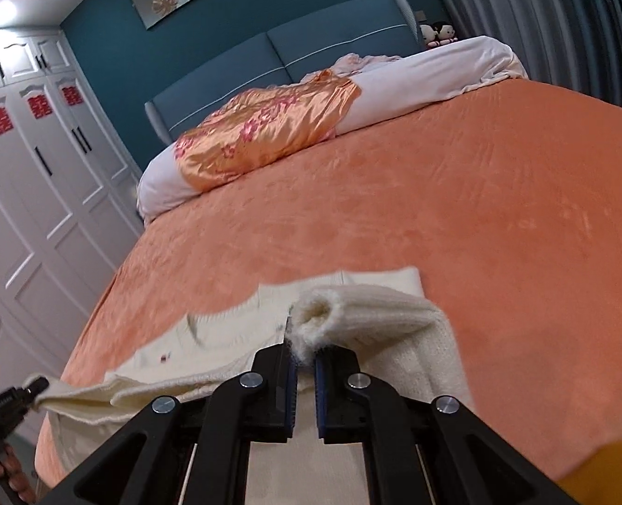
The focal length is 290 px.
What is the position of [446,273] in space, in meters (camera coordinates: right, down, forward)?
(0.156, 0.024, 0.302)

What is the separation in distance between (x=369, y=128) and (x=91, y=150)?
1.898m

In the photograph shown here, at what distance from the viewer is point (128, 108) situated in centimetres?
168.5

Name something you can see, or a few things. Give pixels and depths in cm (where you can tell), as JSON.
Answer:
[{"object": "mustard sheet", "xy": [618, 488]}, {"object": "blue headboard", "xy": [288, 51], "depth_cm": 148.6}, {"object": "cardigan", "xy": [223, 348], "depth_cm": 35.1}]

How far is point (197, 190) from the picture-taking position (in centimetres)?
107.9

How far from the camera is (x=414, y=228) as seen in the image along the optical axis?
392 millimetres

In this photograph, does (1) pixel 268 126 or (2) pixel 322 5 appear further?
(2) pixel 322 5

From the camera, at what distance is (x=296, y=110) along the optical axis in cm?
88.2

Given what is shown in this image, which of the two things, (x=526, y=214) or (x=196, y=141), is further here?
(x=196, y=141)

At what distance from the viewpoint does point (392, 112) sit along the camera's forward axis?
33.12 inches

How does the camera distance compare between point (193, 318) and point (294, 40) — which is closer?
point (193, 318)

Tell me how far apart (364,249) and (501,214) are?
8.11 inches

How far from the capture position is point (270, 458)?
20.8 cm

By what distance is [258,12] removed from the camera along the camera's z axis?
4.466 ft

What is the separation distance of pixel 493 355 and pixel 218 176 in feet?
3.461

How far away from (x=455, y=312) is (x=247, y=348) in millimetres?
244

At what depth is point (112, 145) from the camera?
175.4 cm

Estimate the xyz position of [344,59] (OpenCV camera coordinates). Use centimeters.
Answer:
(18.1, -102.5, 127.0)
